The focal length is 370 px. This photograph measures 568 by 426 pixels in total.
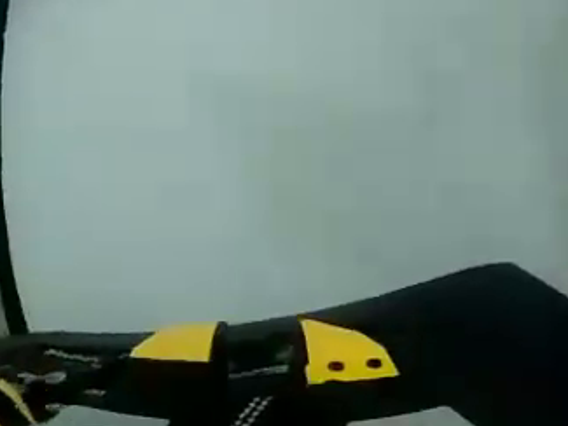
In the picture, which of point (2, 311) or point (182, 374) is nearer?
point (182, 374)

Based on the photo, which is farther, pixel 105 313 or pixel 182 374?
pixel 105 313

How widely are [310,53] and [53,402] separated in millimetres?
653

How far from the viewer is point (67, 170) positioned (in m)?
0.840

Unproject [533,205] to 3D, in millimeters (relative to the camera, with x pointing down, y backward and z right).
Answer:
(5, -512, 413)

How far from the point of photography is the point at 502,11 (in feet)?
1.625

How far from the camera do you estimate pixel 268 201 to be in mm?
663

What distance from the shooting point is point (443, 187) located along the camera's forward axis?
1.850 feet

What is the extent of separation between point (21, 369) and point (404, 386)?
1.668 ft

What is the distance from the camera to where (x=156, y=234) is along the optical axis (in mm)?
746

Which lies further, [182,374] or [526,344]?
[526,344]

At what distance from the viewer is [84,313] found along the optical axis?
2.737 feet

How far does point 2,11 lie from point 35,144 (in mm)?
700

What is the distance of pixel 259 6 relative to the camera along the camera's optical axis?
650 mm

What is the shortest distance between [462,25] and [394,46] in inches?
5.24

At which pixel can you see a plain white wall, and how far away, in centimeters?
(409,49), 56.3 centimeters

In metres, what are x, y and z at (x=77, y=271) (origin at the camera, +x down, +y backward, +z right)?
(0.168, -0.835, -0.519)

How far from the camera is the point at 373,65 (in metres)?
0.587
